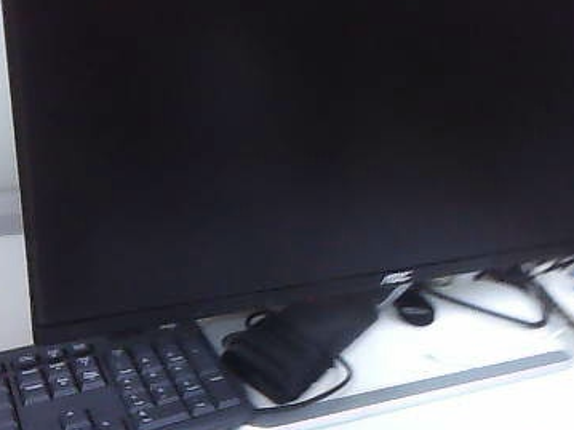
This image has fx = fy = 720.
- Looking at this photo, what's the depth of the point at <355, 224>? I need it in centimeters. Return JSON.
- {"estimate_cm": 53.6}
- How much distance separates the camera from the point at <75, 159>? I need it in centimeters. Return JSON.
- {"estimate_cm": 43.6}
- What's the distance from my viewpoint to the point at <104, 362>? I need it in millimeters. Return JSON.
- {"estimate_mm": 558}
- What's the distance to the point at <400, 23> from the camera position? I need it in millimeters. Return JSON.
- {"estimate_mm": 478}
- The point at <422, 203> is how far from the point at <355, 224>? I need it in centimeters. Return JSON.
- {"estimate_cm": 5.8}
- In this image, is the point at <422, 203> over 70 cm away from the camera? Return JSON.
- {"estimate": false}
